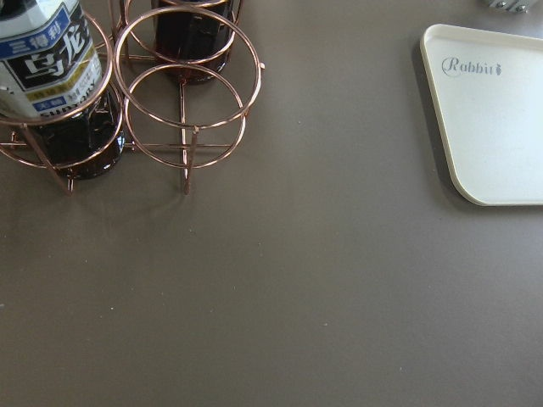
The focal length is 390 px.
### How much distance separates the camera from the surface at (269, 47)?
About 403 mm.

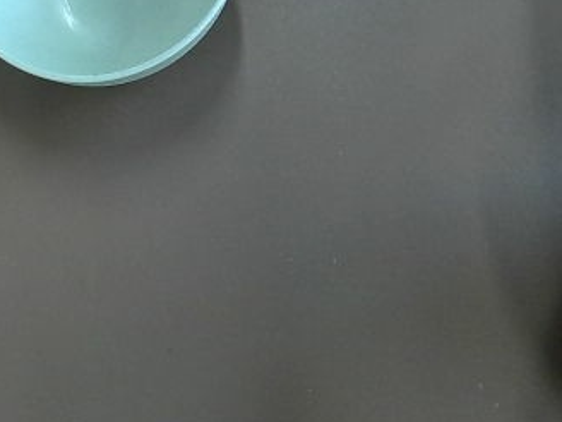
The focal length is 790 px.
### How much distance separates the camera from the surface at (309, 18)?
About 391 mm.

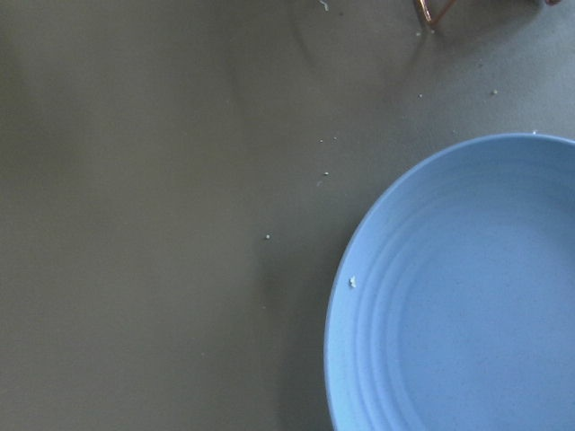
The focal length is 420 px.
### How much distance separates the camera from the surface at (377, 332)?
About 217 mm.

